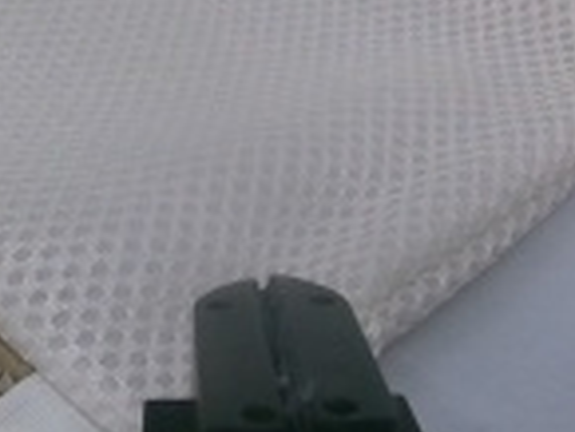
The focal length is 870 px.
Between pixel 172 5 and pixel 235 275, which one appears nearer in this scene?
pixel 235 275

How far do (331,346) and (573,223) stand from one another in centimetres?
10.3

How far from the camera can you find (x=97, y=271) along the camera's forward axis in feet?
0.408

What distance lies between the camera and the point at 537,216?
171mm

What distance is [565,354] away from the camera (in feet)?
0.517

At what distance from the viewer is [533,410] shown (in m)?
0.148

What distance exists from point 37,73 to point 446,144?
0.083 m

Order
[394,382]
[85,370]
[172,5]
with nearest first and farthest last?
[85,370] → [394,382] → [172,5]

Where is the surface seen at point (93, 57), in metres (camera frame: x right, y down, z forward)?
(-0.041, -0.033, 0.182)

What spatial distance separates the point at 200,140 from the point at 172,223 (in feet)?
0.089

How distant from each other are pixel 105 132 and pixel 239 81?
0.031m

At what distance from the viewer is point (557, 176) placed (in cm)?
17.4

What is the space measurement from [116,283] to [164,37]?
0.082 m

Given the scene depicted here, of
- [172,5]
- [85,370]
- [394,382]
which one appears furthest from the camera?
[172,5]

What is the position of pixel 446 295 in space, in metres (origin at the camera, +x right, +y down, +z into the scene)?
(0.027, 0.014, 0.153)

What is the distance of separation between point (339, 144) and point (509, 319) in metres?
0.045

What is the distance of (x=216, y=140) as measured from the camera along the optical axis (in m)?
0.165

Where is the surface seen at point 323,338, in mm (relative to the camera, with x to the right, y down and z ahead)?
(4, 13, 91)

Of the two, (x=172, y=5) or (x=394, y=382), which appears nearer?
(x=394, y=382)

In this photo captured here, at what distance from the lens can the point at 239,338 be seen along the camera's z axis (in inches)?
3.61

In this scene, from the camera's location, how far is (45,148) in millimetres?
161

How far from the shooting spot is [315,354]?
0.087 m
